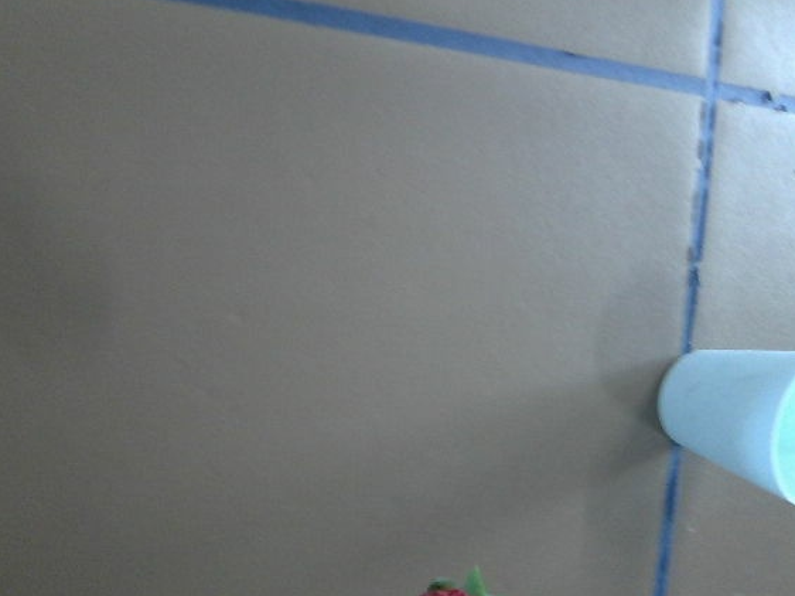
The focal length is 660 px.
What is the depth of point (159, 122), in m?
0.266
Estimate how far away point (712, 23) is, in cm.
37.2
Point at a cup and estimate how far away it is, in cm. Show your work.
Location: (771, 416)
Edge pixels: (758, 351), (758, 484)
Size in pixels = 484 − 351 = 133 px
Actual size ≈ 7.0 cm
Distance from the camera = focal length × actual size / size in pixels = 660 × 7.0 / 133 = 34.7 cm
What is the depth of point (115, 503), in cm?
26.9
